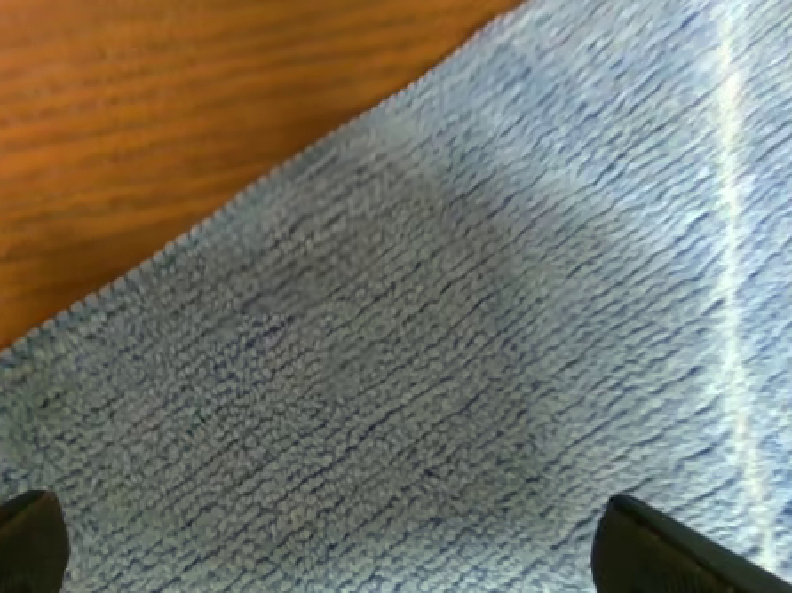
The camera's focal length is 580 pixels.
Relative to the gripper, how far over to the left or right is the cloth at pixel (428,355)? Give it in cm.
right 2.4
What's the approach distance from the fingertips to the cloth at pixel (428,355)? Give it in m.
0.041
